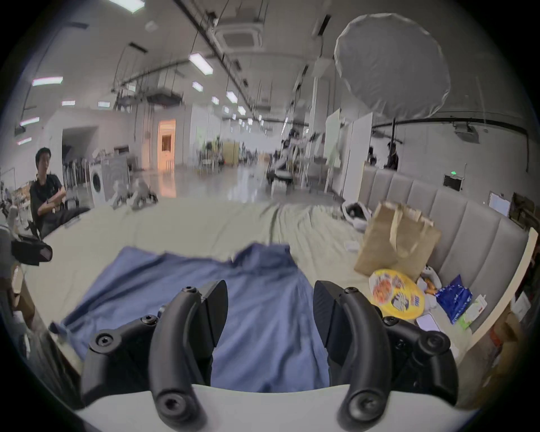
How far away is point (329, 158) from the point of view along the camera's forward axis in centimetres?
357.6

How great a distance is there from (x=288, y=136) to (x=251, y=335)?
14.103 ft

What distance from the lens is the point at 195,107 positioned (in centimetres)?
549.7

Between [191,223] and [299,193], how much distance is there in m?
3.17

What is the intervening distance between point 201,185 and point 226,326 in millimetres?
4067

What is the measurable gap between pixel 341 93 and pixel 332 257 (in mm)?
6905

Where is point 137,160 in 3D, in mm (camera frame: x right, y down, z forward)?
(-5768, -2420, 5096)

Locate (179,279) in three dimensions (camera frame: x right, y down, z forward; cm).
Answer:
(-25.5, 17.7, 38.1)

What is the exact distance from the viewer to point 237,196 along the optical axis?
10.320 feet

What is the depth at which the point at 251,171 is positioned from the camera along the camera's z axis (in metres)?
5.82

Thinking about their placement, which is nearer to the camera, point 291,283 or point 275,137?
point 291,283

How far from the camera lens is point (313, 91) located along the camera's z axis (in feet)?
15.38

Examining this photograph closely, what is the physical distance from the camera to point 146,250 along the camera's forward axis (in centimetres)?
46.0

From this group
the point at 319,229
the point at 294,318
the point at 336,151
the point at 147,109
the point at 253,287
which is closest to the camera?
the point at 294,318

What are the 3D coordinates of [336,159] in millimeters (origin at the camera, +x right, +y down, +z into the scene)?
(1581, -1340, 3434)

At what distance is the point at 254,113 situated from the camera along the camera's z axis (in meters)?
6.26

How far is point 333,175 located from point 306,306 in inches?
169.39

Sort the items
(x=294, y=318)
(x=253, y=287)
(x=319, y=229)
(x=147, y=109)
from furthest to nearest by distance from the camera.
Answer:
(x=147, y=109) → (x=319, y=229) → (x=253, y=287) → (x=294, y=318)

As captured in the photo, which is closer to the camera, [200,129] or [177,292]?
[177,292]

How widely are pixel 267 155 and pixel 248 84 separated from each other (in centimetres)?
352.7

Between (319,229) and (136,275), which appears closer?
(136,275)

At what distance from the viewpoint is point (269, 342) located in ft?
0.85

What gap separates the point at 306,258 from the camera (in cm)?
54.3
